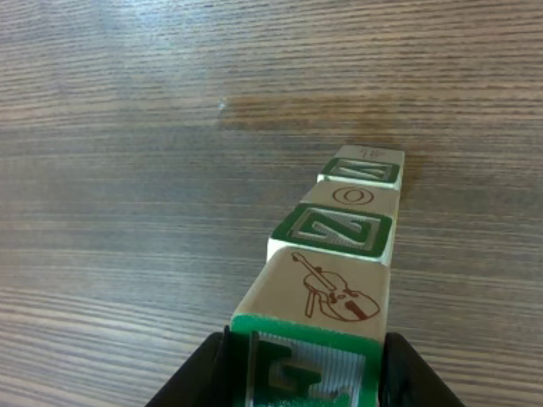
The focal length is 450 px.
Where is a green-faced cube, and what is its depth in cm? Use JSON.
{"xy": [309, 314], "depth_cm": 8.9}
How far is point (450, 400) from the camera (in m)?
0.065
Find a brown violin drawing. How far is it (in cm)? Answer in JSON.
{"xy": [346, 306], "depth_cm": 9.2}
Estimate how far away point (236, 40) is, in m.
0.228
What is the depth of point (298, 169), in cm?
24.0
